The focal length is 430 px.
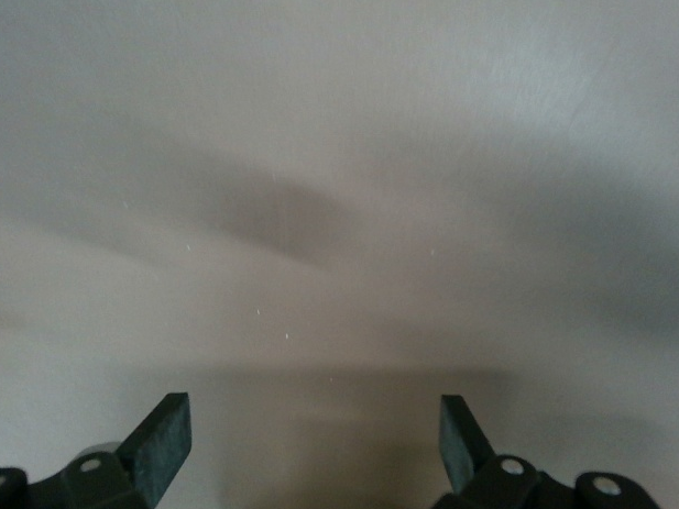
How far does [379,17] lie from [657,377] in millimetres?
307

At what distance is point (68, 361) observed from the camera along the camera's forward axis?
0.970 ft

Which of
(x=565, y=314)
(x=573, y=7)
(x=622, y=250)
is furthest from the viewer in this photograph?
(x=565, y=314)

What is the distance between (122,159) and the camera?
235mm

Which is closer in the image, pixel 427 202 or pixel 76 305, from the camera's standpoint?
pixel 427 202

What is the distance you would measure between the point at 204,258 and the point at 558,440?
300 millimetres

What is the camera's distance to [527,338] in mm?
286

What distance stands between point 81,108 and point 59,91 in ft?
0.04

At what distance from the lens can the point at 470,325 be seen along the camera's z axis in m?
0.28

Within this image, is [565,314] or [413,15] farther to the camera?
[565,314]

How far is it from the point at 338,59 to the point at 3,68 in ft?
0.55

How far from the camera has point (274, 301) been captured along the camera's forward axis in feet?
0.90

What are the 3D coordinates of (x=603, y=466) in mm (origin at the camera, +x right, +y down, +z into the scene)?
(217, 175, 345)

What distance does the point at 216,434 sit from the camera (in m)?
0.33

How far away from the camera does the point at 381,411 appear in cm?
31.6

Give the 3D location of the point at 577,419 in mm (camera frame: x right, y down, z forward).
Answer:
(181, 126, 320)

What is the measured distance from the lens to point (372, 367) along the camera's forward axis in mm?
297

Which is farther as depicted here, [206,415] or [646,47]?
[206,415]

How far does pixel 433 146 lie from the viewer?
0.23 m

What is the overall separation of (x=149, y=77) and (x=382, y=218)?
144 mm

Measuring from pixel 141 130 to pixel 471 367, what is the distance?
256 millimetres

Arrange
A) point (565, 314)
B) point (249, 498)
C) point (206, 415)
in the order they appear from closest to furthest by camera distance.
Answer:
point (565, 314), point (206, 415), point (249, 498)

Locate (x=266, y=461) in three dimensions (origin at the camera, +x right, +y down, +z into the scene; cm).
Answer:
(-5.8, 16.6, 34.0)
